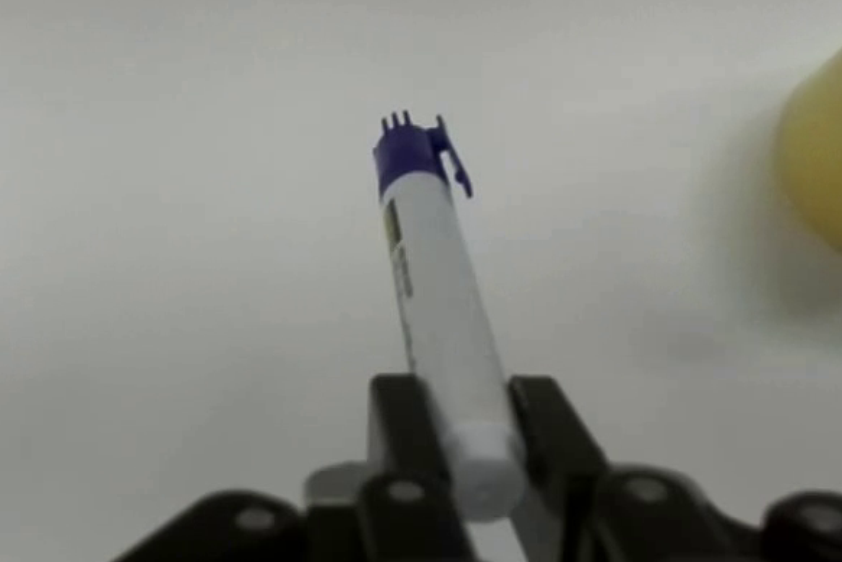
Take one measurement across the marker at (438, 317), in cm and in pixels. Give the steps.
Actual size ≈ 1.4 cm
Edges: (401, 325), (482, 309)
Size in pixels = √((482 − 401)² + (325 − 309)²) = 83 px
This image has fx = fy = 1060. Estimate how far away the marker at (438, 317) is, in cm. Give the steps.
Depth = focal length × actual size / size in pixels = 1060 × 1.4 / 83 = 17.9 cm
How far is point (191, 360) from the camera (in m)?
0.42
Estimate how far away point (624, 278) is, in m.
0.40
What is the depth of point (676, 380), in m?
0.39
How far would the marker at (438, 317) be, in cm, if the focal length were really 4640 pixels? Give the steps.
Depth = focal length × actual size / size in pixels = 4640 × 1.4 / 83 = 78.3 cm
